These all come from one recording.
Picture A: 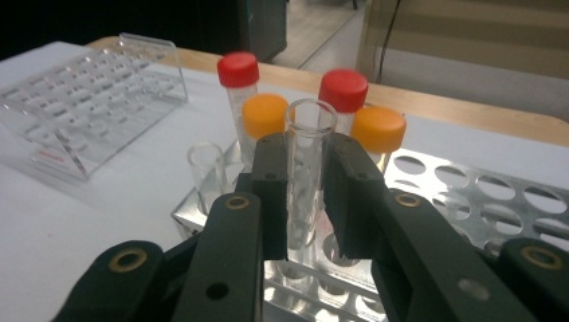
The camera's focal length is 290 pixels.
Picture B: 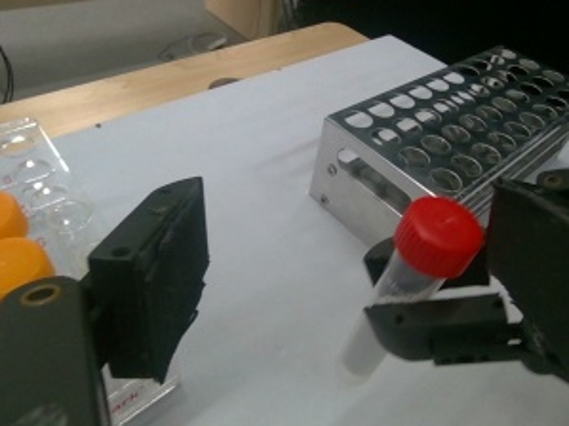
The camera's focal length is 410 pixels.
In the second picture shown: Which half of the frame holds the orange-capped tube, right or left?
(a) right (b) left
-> (b)
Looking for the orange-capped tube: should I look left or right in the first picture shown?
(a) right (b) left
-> (a)
